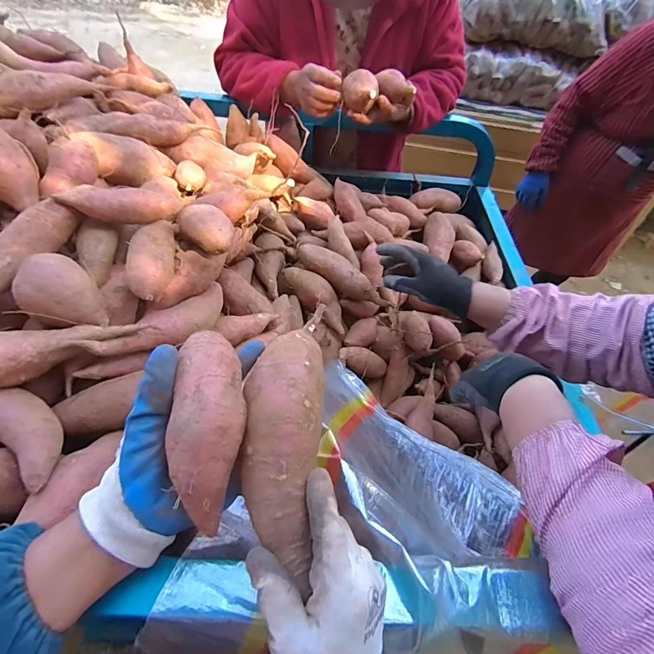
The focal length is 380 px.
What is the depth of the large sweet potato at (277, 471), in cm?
30.6
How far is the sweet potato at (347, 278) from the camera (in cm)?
69.8
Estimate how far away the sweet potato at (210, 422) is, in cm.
27.3
